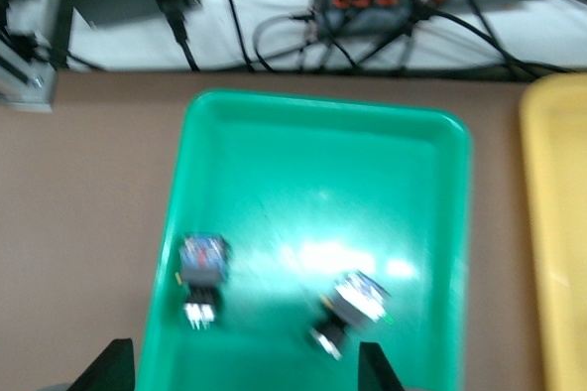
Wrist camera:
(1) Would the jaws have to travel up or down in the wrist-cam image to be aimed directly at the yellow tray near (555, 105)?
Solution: up
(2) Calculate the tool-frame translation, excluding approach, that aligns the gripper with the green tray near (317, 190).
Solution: 5.2 cm right, 5.7 cm up
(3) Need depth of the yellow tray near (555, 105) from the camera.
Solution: approximately 33.6 cm
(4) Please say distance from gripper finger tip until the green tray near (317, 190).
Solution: approximately 21.1 cm
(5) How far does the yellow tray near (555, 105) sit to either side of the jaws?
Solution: 26.0 cm right
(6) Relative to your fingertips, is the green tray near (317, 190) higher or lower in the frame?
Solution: higher
